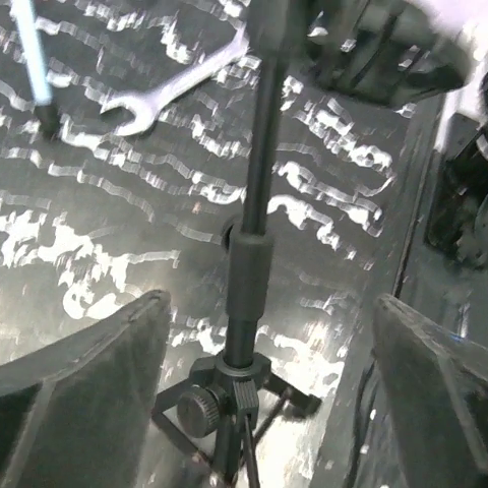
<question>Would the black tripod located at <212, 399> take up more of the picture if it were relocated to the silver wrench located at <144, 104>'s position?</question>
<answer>no</answer>
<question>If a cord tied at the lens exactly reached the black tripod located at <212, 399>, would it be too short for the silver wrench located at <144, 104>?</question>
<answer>yes</answer>
